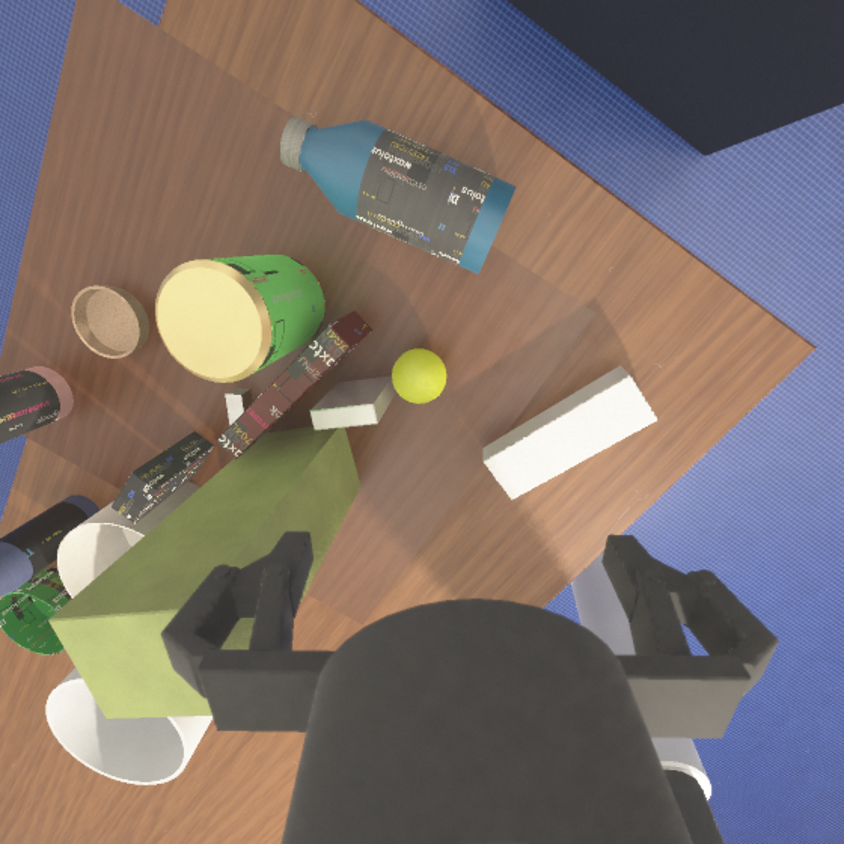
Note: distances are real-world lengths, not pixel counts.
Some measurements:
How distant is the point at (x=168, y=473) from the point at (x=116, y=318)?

14.4 centimeters.

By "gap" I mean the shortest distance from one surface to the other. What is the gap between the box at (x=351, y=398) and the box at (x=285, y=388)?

1.2 centimeters.

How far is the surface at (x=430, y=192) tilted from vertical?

81°.

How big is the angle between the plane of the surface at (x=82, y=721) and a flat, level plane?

90°.

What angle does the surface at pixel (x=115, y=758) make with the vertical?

0°.

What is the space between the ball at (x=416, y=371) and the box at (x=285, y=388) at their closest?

3.0 centimeters.

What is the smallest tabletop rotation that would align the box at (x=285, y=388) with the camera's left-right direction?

43°.

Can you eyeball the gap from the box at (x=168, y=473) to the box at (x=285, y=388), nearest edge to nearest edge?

5.8 centimeters.

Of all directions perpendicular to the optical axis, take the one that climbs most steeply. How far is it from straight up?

68°.

